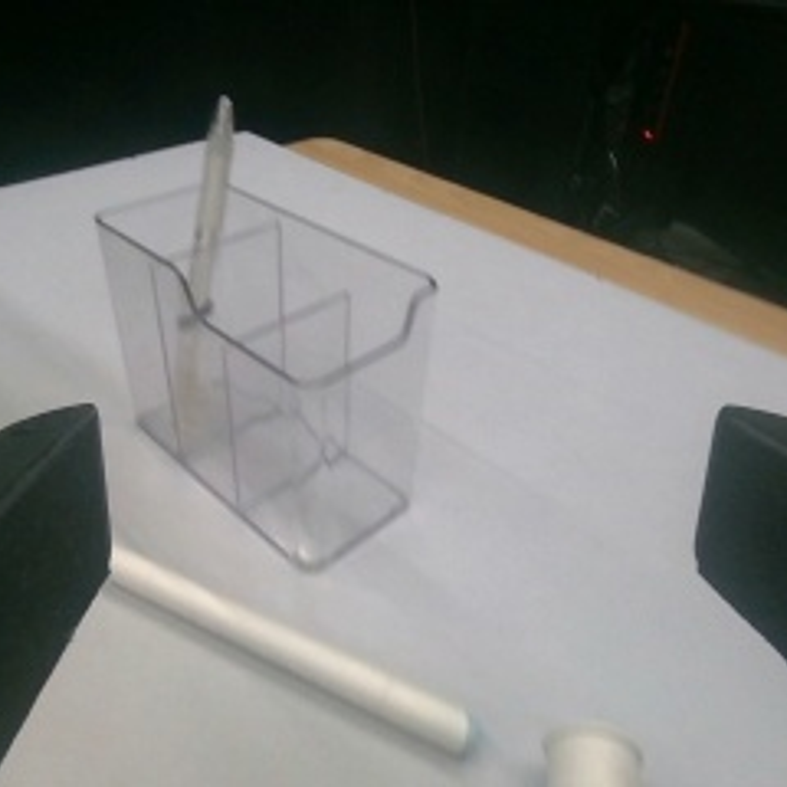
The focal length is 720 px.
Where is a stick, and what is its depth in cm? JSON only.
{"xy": [290, 647], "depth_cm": 22.7}
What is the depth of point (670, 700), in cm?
22.8
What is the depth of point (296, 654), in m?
0.23
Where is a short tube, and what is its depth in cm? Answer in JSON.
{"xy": [591, 755], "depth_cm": 18.8}
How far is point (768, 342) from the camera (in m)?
0.44
